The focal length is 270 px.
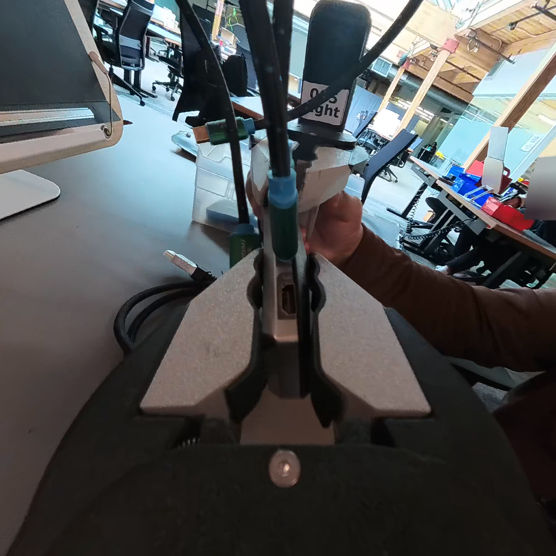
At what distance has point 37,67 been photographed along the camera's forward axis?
22.2 centimetres

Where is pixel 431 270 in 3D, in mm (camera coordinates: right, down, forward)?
(208, -10, 360)

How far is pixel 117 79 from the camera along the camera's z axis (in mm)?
3353

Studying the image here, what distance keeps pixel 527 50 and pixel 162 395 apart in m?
7.697

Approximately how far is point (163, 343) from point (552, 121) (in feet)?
21.367

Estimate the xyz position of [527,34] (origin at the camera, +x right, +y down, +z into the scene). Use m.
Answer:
(4.426, -4.304, 4.666)

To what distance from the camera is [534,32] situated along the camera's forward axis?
4545 millimetres

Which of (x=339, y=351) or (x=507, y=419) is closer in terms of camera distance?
(x=339, y=351)

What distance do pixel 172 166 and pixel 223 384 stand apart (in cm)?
51.8

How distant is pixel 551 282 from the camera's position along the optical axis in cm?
272.3

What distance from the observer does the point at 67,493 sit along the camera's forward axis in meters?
0.051

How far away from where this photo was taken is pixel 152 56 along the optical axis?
191.83 inches

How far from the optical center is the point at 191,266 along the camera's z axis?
271 mm

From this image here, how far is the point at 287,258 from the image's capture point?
4.45 inches

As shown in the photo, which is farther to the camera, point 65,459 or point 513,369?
point 513,369

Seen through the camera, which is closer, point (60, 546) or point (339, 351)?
point (60, 546)

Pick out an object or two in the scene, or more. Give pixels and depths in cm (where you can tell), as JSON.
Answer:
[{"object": "bare connector", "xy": [181, 263], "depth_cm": 27.3}, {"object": "grey HDMI switch", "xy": [279, 326], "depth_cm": 9.3}, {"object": "coiled black cable", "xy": [139, 312]}, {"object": "monitor", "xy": [16, 78], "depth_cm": 20.5}]

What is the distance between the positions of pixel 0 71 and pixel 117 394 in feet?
0.861
